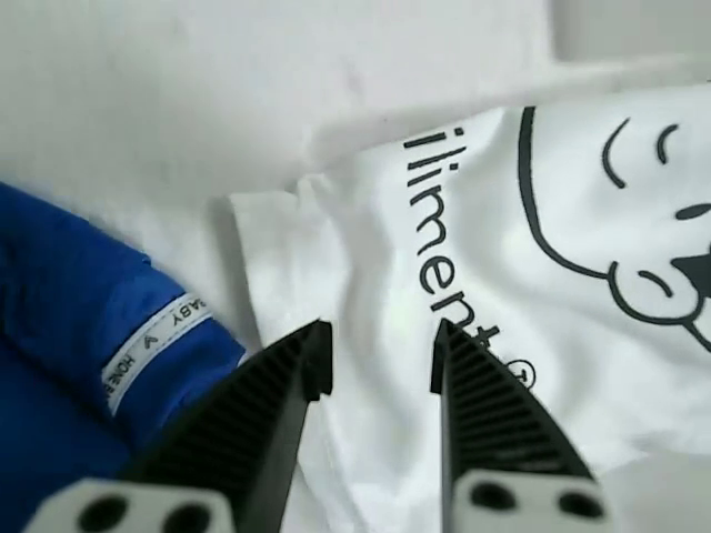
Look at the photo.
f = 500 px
Operator: What's the camera's distance to the point at (242,470)?
Robot: Approx. 86 millimeters.
Operator: At what distance from the camera does the point at (43,382) appear?
Robot: Approx. 158 millimeters.
Operator: Estimate the true distance between the point at (43,382) and the point at (242,470).
Robot: Approx. 107 millimeters.
Operator: Estimate how far from the lens the point at (174,480) is.
Robot: Approx. 82 millimeters.
Operator: Camera distance of the point at (47,111)?
Robot: Approx. 146 millimeters.
